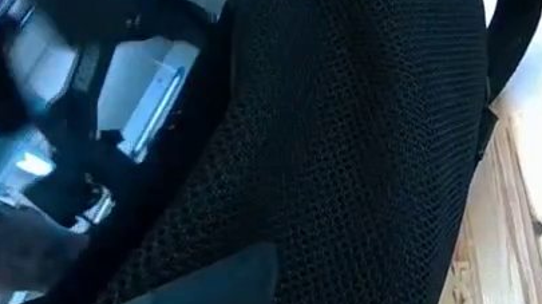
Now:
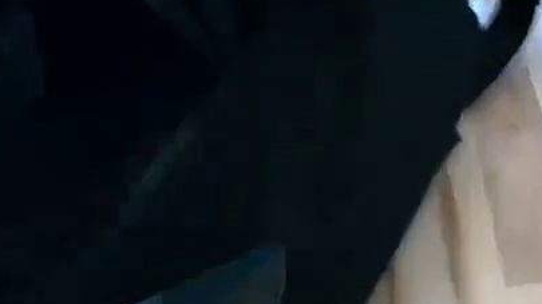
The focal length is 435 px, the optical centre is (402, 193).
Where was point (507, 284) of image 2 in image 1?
out of view
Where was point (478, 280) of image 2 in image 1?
out of view
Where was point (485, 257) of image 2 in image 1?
out of view
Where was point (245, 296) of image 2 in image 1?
on the gripper
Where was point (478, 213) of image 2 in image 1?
out of view
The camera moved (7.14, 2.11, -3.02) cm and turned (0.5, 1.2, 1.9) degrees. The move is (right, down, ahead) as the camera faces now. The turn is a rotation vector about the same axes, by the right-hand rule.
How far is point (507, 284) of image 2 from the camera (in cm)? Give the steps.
Same point in image 1: out of view, so can't triangulate
Depth by eye ≈ 21.2 cm
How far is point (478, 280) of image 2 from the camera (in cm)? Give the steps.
Same point in image 1: out of view, so can't triangulate
Depth by eye ≈ 21.6 cm
